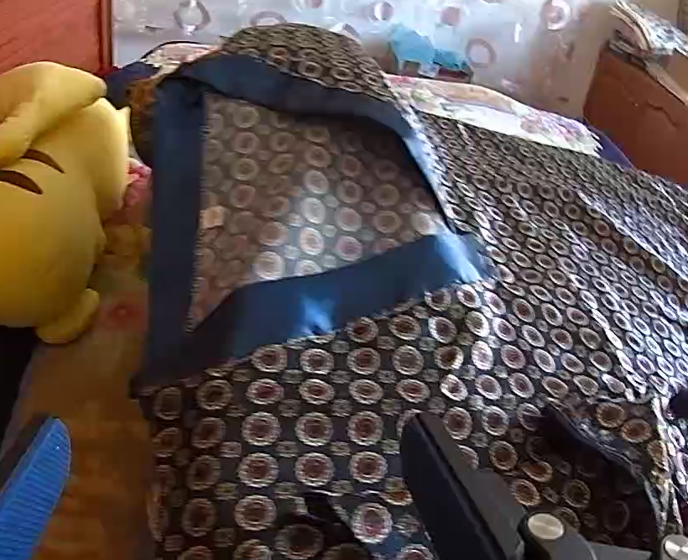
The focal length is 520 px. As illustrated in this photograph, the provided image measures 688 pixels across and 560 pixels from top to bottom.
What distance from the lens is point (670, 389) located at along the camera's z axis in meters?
0.284

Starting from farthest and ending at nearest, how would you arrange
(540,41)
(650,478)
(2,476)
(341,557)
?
(540,41) > (650,478) > (341,557) > (2,476)

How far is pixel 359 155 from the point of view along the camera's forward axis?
0.311 meters

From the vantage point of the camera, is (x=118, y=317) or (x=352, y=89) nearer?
(x=352, y=89)

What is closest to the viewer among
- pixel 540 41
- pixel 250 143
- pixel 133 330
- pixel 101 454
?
pixel 250 143

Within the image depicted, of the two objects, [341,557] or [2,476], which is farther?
[341,557]

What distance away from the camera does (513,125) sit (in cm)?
134.8

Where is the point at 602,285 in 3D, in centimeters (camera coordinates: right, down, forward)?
(19.7, 0.3, 35.7)

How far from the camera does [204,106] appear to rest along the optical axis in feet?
1.029

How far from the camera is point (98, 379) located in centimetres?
46.0

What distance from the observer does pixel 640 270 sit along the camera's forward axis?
1.299 feet

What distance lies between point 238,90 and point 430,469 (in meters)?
0.281

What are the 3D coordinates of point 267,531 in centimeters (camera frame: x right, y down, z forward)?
(-2.5, 9.3, 17.6)

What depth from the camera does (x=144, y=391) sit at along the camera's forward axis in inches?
8.82

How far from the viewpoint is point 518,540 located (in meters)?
0.074

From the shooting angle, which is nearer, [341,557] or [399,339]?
[341,557]

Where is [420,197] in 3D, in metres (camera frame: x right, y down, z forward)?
(0.047, -0.049, 0.311)

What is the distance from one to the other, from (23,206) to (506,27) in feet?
6.909

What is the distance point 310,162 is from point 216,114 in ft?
0.233

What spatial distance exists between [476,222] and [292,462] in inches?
9.09

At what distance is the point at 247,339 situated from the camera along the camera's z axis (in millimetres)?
236

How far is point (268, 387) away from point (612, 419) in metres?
0.181

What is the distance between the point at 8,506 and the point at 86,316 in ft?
1.531
